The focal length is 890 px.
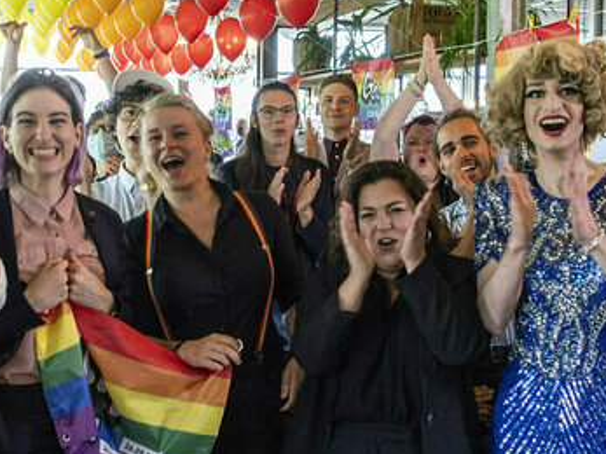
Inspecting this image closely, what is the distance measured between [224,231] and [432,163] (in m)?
1.53

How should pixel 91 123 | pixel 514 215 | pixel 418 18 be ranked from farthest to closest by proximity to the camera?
1. pixel 418 18
2. pixel 91 123
3. pixel 514 215

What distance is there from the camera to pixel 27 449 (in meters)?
2.26

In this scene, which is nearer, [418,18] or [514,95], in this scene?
[514,95]

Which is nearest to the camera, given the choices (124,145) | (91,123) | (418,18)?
(124,145)

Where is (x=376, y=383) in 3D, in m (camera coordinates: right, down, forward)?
(0.18, 0.40, 2.37)

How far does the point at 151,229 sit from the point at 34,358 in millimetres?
497

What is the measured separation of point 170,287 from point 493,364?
922mm

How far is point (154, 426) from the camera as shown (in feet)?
7.82

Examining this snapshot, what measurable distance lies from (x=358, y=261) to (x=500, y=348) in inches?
24.1

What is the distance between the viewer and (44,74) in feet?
7.67

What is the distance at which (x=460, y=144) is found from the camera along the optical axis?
346 centimetres

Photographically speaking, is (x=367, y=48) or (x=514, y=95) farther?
(x=367, y=48)

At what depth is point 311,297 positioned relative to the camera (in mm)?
2427

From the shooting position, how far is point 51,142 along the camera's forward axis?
7.47 ft

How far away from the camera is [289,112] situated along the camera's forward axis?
149 inches

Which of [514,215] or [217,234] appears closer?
[514,215]

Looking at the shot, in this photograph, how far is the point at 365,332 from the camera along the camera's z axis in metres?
2.40

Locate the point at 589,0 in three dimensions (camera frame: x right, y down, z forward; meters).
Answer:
(5.29, -4.23, 17.20)

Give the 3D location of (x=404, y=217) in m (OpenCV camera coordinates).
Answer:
(0.26, -0.03, 2.36)

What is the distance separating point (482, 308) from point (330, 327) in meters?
0.37

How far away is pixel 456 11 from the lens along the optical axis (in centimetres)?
864

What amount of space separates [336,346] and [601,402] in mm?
632
